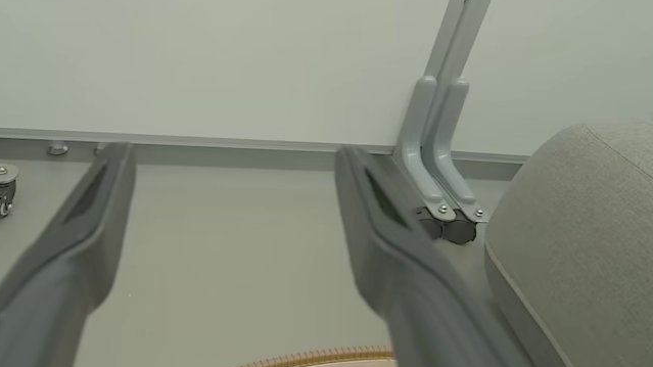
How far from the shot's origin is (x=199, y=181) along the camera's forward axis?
91.9 centimetres

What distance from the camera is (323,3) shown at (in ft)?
2.684

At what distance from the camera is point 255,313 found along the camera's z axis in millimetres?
713

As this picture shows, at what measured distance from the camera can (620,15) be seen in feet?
3.298

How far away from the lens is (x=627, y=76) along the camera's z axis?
43.18 inches

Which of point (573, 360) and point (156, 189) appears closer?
point (573, 360)

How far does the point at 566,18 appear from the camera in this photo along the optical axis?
97.6cm

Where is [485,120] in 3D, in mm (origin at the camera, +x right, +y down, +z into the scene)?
(309, -128, 1063)

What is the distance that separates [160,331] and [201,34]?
0.460m

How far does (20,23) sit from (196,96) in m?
0.309

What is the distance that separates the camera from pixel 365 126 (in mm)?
991

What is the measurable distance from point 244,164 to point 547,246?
542 mm

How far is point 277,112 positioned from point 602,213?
0.512 metres

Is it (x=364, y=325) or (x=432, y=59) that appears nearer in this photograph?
(x=364, y=325)

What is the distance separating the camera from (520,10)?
937 mm

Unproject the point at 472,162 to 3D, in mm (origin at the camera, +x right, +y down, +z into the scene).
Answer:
(298, -48, 1124)

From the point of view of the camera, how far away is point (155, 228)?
0.787 meters

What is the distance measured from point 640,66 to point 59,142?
3.739ft

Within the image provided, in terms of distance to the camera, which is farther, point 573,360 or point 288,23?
point 288,23

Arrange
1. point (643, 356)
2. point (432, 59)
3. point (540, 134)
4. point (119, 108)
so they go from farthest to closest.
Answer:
point (540, 134), point (432, 59), point (119, 108), point (643, 356)

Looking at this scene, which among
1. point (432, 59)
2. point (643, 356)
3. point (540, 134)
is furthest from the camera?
point (540, 134)

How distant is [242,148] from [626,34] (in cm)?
76.2

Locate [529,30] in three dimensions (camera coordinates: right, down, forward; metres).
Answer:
(0.363, -0.280, 0.969)
